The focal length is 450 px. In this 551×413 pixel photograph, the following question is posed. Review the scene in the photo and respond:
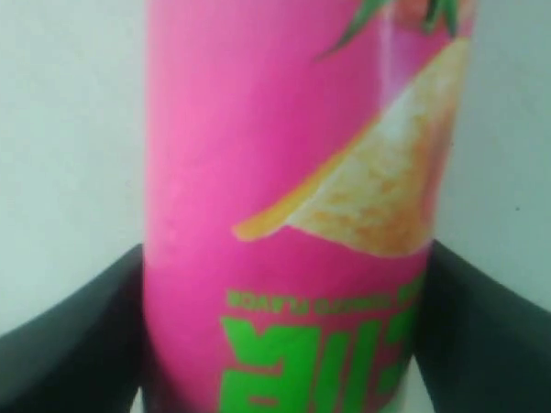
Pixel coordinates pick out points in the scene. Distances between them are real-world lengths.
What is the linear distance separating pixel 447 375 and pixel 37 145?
0.411ft

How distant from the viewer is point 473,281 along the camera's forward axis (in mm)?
90

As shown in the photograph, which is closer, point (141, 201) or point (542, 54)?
point (542, 54)

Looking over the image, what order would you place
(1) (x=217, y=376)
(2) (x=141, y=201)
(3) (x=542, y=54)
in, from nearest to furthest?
(1) (x=217, y=376)
(3) (x=542, y=54)
(2) (x=141, y=201)

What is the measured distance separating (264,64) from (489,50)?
7.6cm

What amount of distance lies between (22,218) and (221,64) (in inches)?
4.03

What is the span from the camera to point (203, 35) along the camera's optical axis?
0.07 m

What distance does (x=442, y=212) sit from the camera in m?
0.13

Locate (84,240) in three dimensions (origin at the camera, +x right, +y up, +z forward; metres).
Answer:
(-0.059, -0.010, 0.141)

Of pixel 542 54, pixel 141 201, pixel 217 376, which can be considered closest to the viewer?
pixel 217 376

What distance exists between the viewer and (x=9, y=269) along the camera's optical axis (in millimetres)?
148

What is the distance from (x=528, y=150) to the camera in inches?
4.72

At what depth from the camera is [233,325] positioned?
0.267 feet

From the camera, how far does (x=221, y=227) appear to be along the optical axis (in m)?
0.08

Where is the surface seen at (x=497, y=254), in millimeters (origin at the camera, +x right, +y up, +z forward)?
(61, -13, 126)

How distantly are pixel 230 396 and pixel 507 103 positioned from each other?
0.10 metres

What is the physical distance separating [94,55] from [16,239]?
6.4 centimetres

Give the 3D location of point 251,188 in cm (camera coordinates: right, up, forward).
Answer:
(-0.4, 0.3, 7.5)

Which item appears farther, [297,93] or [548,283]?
[548,283]

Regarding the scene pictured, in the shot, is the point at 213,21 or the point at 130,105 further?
the point at 130,105

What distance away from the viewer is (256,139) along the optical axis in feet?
0.24

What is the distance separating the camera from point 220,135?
74 mm
